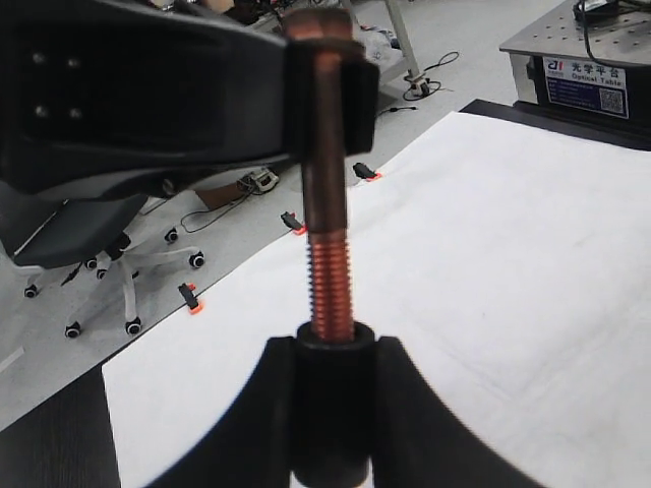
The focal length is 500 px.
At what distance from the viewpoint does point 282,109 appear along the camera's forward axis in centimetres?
9.5

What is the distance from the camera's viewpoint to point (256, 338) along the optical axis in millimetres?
527

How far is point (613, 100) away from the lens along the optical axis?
0.587 meters

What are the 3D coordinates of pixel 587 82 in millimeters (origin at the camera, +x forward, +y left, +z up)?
(605, -303, 168)

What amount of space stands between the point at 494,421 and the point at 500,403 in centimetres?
1.5

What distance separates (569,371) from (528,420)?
4.7cm

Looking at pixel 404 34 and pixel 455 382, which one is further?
pixel 404 34

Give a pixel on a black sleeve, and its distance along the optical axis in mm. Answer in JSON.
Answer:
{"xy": [331, 407], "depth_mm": 101}

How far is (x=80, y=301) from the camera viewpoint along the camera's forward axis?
84.17 inches

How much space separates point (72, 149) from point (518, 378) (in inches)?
14.06

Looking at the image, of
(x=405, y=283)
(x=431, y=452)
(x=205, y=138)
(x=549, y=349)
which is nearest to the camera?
(x=431, y=452)

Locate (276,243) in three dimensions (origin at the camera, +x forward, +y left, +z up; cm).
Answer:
(64.6, 7.4, -2.6)

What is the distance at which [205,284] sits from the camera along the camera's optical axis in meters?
1.870

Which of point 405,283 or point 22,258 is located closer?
point 405,283

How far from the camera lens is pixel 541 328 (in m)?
0.396

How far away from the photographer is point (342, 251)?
103 mm

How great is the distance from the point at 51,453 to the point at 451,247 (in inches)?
18.32

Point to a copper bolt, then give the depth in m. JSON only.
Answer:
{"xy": [328, 183], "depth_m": 0.099}

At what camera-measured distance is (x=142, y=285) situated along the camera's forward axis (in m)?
2.043
